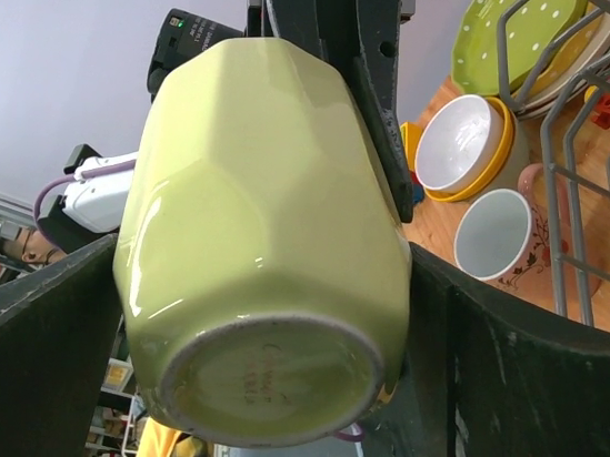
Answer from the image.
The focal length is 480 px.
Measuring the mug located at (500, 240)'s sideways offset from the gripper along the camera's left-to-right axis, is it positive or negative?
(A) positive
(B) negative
A
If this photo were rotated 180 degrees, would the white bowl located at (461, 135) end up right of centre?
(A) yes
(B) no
B
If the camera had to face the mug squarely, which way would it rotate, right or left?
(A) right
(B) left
A
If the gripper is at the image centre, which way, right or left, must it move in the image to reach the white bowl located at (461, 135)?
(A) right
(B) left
A
